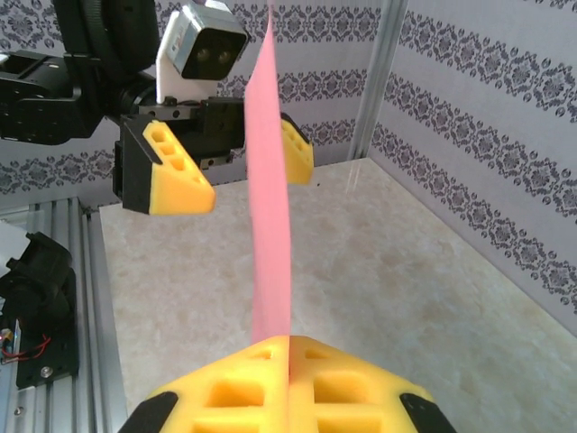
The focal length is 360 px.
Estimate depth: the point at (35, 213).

69.8 cm from the camera.

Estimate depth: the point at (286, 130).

29.3 cm from the camera.

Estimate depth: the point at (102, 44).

26.0 cm from the camera.

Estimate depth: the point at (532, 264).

64.6 cm from the camera.

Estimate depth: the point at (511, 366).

55.6 cm from the camera.

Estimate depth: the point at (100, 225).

69.5 cm from the camera.

